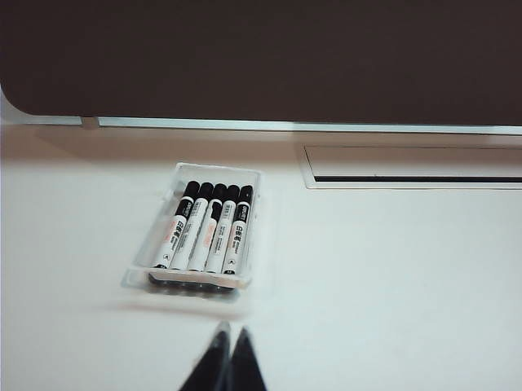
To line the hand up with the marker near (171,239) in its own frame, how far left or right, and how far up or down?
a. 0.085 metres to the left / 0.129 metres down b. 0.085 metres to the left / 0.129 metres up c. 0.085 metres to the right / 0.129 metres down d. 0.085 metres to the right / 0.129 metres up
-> a
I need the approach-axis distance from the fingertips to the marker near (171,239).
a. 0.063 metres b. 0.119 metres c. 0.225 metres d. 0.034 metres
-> c
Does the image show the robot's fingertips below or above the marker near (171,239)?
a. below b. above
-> a
